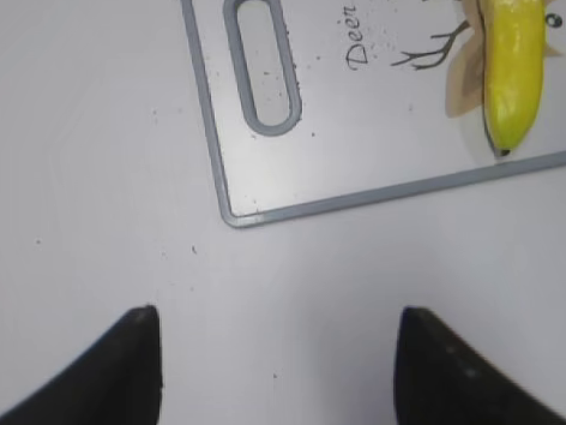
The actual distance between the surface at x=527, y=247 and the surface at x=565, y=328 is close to 5.4 centimetres.
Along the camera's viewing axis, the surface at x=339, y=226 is 39.1 centimetres out.
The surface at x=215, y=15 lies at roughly 40.2 centimetres from the camera.
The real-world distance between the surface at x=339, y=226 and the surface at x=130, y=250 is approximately 14.1 centimetres.
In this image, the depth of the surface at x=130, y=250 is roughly 39.3 centimetres.
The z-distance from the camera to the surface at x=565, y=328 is 38.1 centimetres.
